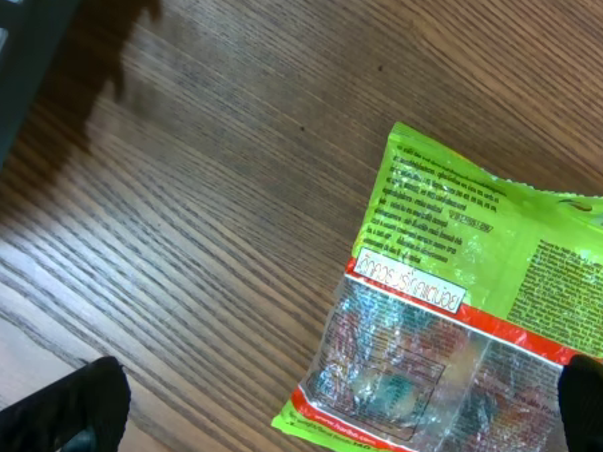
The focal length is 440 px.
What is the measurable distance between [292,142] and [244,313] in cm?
9.1

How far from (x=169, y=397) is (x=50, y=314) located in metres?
0.077

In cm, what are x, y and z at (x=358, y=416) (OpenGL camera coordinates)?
(2.7, -8.9, -20.0)

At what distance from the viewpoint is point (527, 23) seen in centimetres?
18.5

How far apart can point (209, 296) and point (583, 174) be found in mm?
194

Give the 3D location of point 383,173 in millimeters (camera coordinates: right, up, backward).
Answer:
(37, 24, -194)

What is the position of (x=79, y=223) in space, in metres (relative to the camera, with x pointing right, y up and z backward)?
(-0.112, 0.001, -0.233)

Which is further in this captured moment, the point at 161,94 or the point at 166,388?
the point at 166,388

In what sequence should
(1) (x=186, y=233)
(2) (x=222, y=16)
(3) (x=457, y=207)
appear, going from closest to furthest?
(3) (x=457, y=207) < (2) (x=222, y=16) < (1) (x=186, y=233)

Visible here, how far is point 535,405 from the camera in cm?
18.1

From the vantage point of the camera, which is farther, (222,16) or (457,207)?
(222,16)

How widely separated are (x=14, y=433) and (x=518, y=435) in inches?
7.52

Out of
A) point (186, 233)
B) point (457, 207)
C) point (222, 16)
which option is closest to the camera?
point (457, 207)

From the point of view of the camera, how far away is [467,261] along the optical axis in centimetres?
18.3

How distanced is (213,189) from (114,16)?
0.301ft

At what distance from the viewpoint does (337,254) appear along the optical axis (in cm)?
21.6

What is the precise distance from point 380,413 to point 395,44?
170 millimetres

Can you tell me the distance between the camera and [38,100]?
8.85 inches

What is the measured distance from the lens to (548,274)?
0.579 feet

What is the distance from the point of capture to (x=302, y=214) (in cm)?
21.5

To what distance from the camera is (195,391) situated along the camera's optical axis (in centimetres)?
24.0

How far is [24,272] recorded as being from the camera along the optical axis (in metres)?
0.242

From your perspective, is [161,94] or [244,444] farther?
[244,444]
